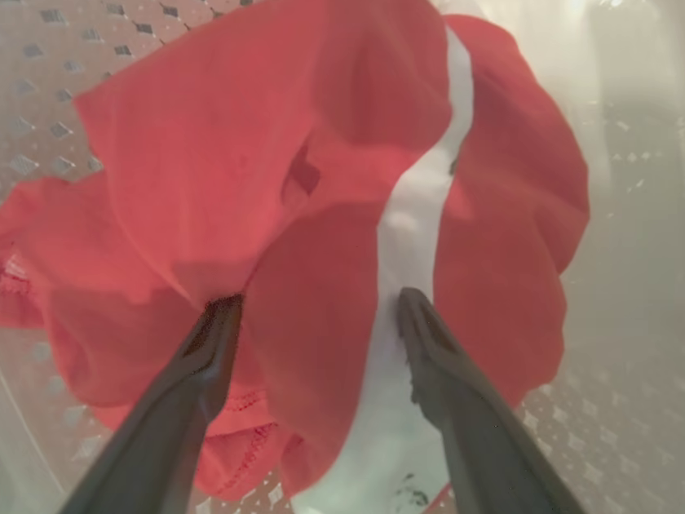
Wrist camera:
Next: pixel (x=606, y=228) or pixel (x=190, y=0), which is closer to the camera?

Pixel (x=190, y=0) is the nearer one.

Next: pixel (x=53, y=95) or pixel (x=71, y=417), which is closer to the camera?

Pixel (x=53, y=95) is the nearer one.

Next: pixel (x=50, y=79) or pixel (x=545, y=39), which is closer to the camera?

Pixel (x=50, y=79) is the nearer one.

